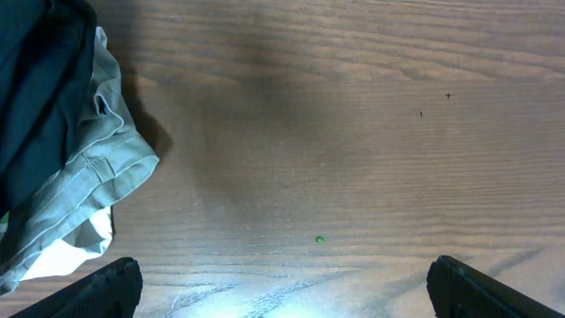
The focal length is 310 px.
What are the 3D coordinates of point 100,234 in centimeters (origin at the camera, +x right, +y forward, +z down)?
(-14.9, 25.1, 6.2)

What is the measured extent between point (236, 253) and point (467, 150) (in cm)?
25.2

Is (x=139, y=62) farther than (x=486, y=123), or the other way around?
(x=486, y=123)

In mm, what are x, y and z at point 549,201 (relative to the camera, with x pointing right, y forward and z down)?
(278, 313, 44)

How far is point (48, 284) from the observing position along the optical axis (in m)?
0.248

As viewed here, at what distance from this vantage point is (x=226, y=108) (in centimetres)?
28.9

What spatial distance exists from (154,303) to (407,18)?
1.216ft

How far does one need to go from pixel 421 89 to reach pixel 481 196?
0.407 feet

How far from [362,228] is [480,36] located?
25.2 cm

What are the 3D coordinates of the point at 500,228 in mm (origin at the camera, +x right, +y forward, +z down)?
(218, 301, 70)

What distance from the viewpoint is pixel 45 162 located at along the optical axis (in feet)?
0.610

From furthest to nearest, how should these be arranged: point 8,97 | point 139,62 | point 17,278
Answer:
point 139,62 → point 17,278 → point 8,97

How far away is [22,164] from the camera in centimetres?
17.7

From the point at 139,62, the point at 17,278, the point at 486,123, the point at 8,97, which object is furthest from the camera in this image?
the point at 486,123

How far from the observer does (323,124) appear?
11.73 inches

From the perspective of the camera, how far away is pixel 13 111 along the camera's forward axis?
0.166 m

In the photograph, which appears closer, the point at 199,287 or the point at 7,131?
the point at 7,131

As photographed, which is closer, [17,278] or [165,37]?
[17,278]

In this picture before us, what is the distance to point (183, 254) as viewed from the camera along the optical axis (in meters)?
0.264

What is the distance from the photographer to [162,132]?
279 millimetres

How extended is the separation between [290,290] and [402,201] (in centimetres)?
13.5

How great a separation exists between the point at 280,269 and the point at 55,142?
0.634ft

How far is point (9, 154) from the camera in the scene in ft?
0.551
